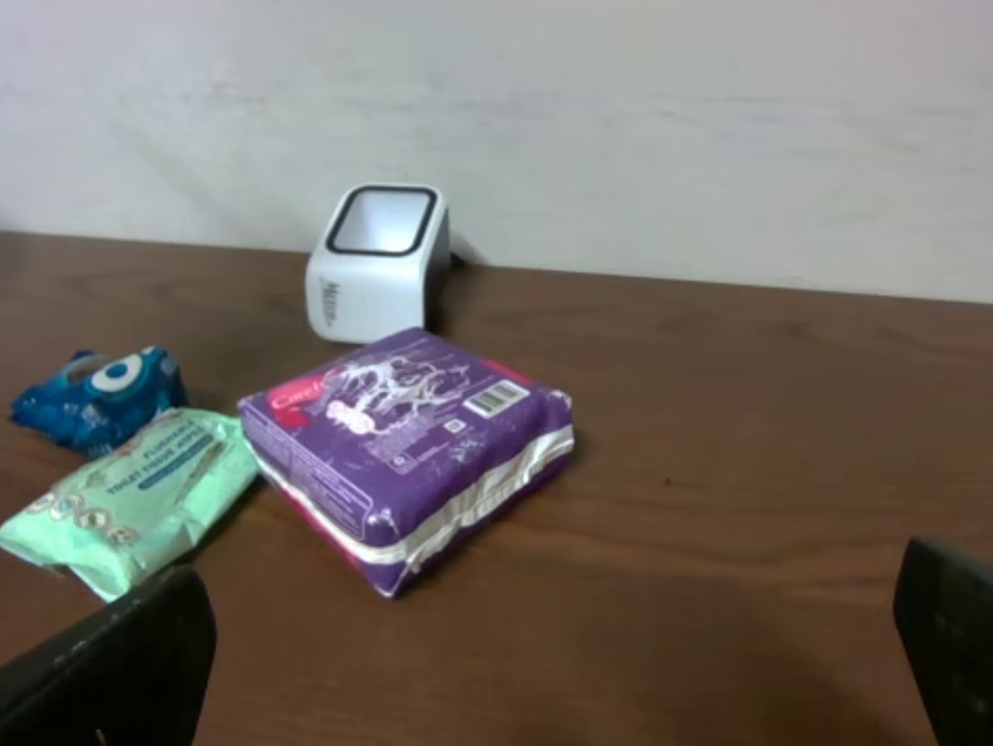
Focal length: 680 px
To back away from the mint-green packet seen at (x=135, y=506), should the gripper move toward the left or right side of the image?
Right

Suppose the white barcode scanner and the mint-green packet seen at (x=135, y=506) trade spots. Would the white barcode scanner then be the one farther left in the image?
Yes

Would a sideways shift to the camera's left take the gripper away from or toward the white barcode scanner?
Toward

